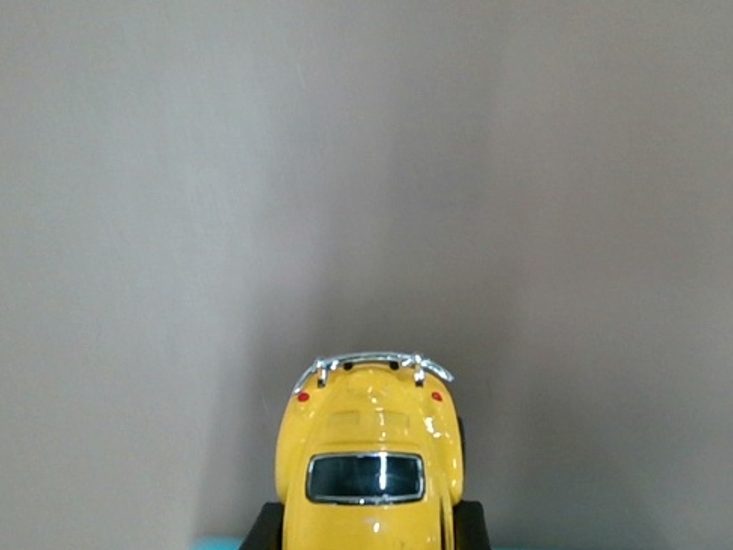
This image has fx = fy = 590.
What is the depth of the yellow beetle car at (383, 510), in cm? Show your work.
True size ≈ 3.8 cm
Opposite edges: (285, 510), (452, 510)
Apparent size = 452 − 285 = 167 px
Depth = focal length × true size / apparent size = 590 × 3.8 / 167 = 13.4 cm
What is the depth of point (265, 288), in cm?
29.7
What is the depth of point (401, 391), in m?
0.14
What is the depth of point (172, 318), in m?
0.29
